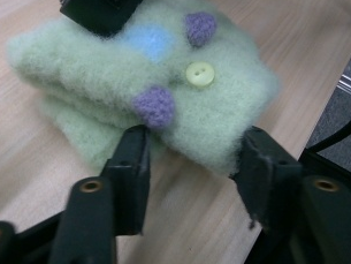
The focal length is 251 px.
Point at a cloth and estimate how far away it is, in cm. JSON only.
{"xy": [199, 97], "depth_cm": 10.4}
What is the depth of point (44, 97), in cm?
12.7
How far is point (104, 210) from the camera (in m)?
0.057
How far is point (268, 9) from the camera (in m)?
0.180
